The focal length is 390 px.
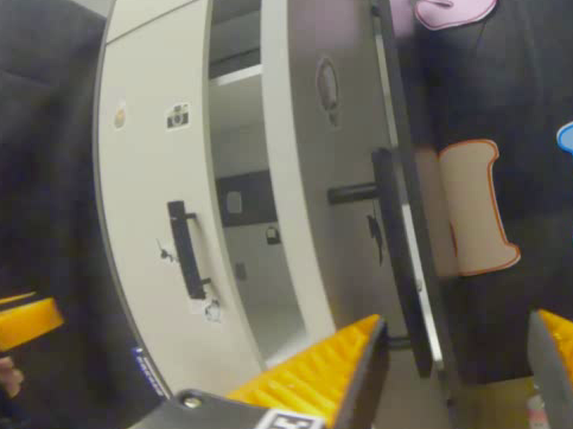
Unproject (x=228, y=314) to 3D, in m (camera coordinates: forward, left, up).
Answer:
(0.539, 0.095, -0.162)

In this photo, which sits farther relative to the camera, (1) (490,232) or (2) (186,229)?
(1) (490,232)

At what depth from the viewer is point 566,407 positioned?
2.76 inches

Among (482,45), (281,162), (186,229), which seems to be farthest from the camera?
(482,45)

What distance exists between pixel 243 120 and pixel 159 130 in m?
0.225

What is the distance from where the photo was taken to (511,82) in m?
0.619

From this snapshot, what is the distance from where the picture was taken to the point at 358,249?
227mm

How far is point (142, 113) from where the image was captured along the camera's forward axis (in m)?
0.563

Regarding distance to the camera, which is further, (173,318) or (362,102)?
(173,318)

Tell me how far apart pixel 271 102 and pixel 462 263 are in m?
0.681

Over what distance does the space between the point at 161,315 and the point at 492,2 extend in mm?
935

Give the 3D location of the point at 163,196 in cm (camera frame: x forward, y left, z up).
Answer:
(55.4, 19.0, 2.3)

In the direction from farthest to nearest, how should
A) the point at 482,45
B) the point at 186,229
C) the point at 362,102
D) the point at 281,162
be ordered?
the point at 482,45, the point at 186,229, the point at 362,102, the point at 281,162

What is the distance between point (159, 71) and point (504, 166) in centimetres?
67.8

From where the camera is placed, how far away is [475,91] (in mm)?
660

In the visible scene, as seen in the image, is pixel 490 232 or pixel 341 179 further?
pixel 490 232

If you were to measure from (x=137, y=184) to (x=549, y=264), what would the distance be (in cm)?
80.0

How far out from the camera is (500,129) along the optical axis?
2.131 feet

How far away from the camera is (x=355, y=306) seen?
202 millimetres

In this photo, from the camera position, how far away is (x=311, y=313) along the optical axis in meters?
0.175

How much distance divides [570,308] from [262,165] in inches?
29.82

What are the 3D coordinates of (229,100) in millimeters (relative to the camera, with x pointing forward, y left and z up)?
(576, 100, 193)

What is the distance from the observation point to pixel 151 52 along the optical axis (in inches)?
22.13
